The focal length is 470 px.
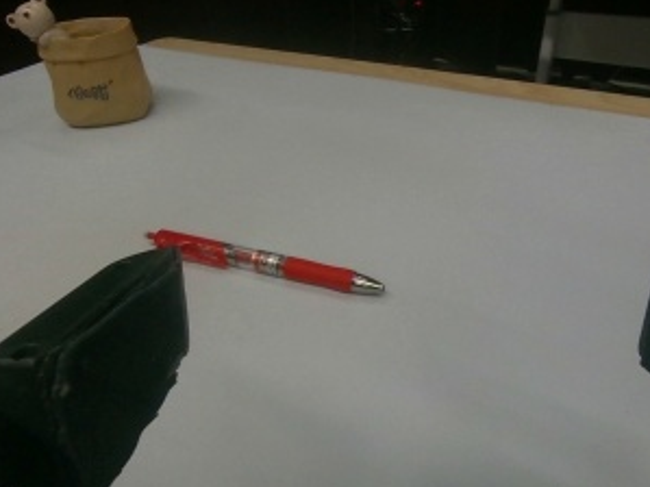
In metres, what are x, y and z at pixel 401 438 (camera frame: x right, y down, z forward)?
(0.029, 0.075, 0.180)

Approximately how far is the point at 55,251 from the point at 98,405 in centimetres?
26.5

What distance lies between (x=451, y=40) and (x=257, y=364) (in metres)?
2.054

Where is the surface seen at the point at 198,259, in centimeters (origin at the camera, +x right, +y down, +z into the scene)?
(-7.0, 0.9, 27.1)

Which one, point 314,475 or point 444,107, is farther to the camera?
point 444,107

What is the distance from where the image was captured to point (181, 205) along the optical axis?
0.324m

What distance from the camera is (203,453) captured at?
0.607 ft

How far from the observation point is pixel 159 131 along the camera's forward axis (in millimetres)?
422

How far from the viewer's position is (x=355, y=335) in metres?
0.221

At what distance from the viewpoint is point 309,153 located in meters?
0.364

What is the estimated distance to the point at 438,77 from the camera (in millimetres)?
520

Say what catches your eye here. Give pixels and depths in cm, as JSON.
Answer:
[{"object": "pouch", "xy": [98, 70], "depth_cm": 41.2}, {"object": "pen", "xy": [264, 264], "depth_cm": 25.6}]

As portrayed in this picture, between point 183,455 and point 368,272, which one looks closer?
point 183,455

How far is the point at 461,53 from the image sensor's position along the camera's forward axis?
193.3 centimetres

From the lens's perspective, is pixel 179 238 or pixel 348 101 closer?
pixel 179 238

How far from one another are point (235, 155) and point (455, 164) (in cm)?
16.8

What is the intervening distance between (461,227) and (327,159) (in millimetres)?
124

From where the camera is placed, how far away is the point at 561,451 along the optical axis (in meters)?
0.167
